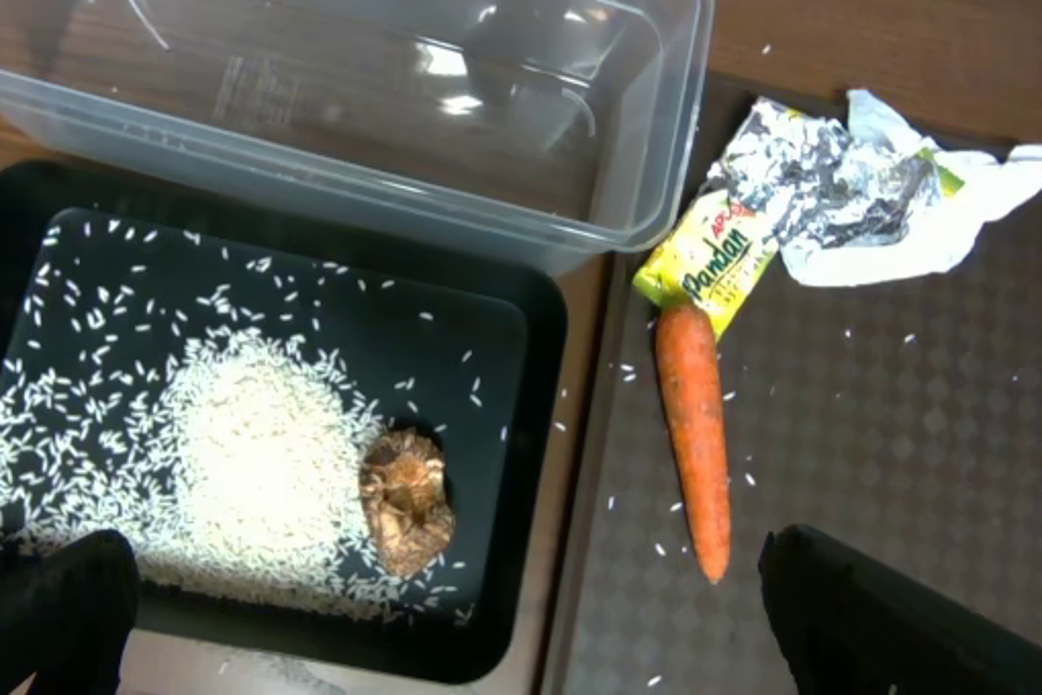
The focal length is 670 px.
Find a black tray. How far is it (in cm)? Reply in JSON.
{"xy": [495, 303], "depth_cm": 34.2}
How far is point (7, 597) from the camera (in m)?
0.071
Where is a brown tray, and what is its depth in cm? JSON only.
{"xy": [900, 436], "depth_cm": 35.2}
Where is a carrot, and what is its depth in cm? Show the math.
Pixel: (685, 338)
Edge pixels: (679, 306), (718, 579)
Apparent size = √((718 - 679)² + (579 - 306)²) = 276 px
True size ≈ 13.4 cm
Depth = focal length × true size / apparent size = 670 × 13.4 / 276 = 32.5 cm
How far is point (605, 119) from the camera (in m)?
0.361
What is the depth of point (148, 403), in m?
0.319
